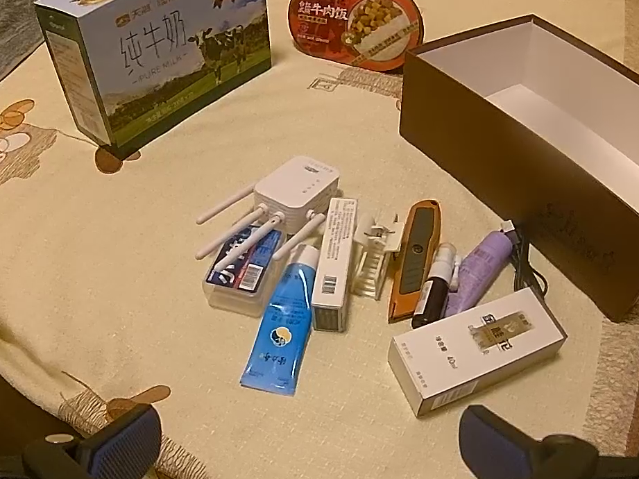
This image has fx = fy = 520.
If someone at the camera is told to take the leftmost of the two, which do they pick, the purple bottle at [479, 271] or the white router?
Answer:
the white router
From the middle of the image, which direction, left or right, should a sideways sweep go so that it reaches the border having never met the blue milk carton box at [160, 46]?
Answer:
right
